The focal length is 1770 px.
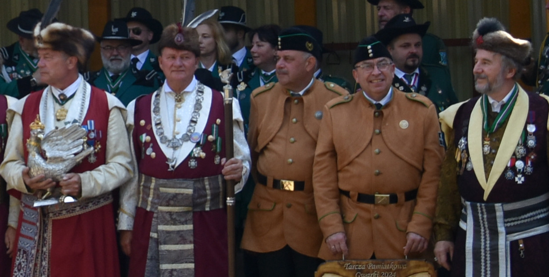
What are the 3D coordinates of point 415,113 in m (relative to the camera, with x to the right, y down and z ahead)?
(0.82, -0.15, 10.26)

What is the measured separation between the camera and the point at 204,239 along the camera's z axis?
34.6 feet

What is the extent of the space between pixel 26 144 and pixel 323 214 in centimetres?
191

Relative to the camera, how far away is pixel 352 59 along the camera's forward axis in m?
17.6

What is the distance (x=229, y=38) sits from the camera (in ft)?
49.4

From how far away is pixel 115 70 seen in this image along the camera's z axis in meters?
13.5

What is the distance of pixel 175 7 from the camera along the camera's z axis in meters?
18.0

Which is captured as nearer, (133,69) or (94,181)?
(94,181)

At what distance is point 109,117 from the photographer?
10820 millimetres

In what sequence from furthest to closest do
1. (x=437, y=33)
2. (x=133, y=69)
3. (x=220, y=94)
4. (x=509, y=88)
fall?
(x=437, y=33) → (x=133, y=69) → (x=220, y=94) → (x=509, y=88)

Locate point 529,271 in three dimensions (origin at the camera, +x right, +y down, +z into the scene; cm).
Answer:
(130, 68, 902)

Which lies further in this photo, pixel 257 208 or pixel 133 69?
pixel 133 69

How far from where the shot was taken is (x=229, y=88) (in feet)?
33.3

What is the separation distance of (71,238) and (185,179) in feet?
2.61

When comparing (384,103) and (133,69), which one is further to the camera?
(133,69)

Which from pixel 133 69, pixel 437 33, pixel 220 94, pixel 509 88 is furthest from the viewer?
pixel 437 33

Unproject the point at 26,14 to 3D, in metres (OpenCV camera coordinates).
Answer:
(-2.13, -1.06, 15.18)

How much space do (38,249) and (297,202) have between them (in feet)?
5.24

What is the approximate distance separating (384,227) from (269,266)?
1.13 meters

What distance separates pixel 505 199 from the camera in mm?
9078

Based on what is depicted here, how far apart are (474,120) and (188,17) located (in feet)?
7.52

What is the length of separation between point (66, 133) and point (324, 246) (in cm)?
166

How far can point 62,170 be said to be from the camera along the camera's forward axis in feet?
33.9
